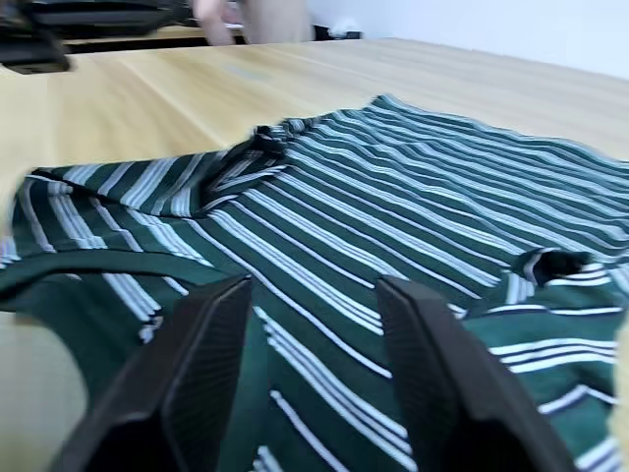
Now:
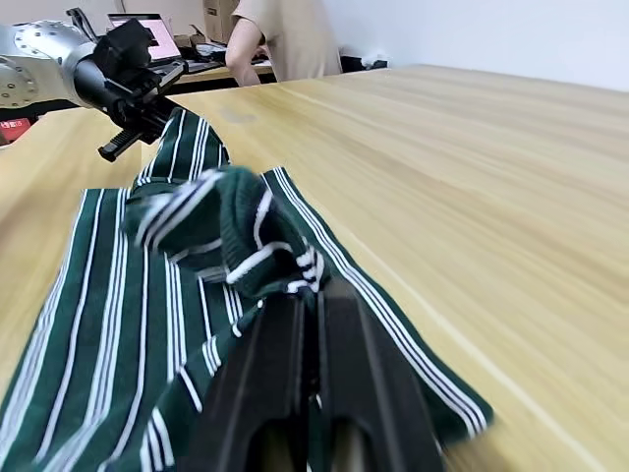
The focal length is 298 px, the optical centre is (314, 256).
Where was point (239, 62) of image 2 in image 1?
[212, 17]
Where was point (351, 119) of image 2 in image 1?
[379, 81]
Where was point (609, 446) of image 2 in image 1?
out of view
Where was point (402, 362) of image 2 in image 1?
on the gripper
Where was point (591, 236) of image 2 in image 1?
out of view
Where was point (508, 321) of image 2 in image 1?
out of view
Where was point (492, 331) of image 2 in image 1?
out of view
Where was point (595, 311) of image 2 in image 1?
out of view
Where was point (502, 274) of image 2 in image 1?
out of view
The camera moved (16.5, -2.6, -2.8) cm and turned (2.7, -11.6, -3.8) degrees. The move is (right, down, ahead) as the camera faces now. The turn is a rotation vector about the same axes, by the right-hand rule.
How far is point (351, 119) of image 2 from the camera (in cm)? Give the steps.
Same point in image 1: (379, 81)
Lens distortion: small
Corrected for the turn = (379, 81) rotated by (-2.7, 11.6, 3.8) degrees = (455, 95)
Disparity in x = 455 - 351 = 104 px
Pixels from centre = 455 - 314 = 141 px
Depth = (focal length * move right - pixels from centre * move ahead) / disparity = (298 * 16.5 - 141 * (-2.8)) / 104 = (4917 - (-394.8)) / 104 = 5311.8 / 104 = 51.1 cm
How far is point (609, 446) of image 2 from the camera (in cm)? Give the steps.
Same point in image 1: out of view, so can't triangulate
Depth: about 12.3 cm
